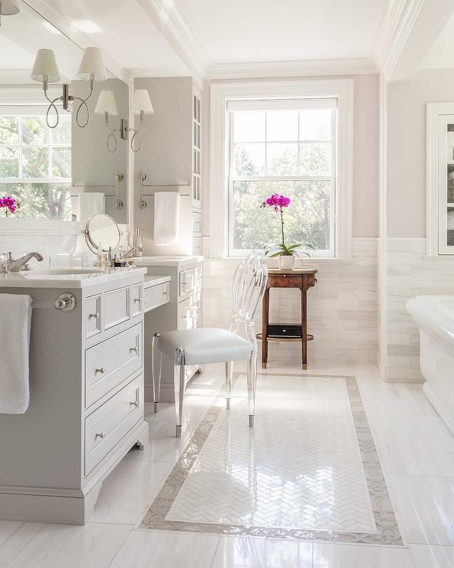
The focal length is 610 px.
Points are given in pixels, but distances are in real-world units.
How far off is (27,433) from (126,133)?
2.94 meters

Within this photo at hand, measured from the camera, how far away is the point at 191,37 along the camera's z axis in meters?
4.41

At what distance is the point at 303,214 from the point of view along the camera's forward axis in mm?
5406

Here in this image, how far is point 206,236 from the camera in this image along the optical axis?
17.8 feet

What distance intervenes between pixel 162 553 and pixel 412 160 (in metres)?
3.58

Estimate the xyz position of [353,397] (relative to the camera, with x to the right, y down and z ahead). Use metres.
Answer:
(0.87, 0.77, 4.18)

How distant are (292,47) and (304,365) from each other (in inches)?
99.8

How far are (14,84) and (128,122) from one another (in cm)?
180

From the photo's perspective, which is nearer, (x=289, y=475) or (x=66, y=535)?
(x=66, y=535)

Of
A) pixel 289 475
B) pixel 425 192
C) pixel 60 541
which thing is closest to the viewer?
pixel 60 541

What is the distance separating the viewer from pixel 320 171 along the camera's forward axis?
212 inches

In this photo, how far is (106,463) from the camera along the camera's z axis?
2512 millimetres

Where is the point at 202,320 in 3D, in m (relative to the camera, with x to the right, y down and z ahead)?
(-0.22, 0.31, 5.28)

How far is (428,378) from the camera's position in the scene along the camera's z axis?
4094 millimetres

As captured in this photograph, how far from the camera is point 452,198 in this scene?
463 centimetres

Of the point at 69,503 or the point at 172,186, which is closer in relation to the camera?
the point at 69,503

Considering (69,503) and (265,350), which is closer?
(69,503)

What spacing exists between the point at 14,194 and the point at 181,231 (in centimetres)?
218

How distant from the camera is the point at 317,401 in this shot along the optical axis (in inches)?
159

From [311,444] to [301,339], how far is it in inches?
72.5

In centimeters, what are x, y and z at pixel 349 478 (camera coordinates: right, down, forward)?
(54, 86, 271)

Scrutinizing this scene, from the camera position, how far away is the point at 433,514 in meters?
2.33

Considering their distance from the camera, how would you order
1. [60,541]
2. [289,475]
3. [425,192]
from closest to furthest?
[60,541] → [289,475] → [425,192]
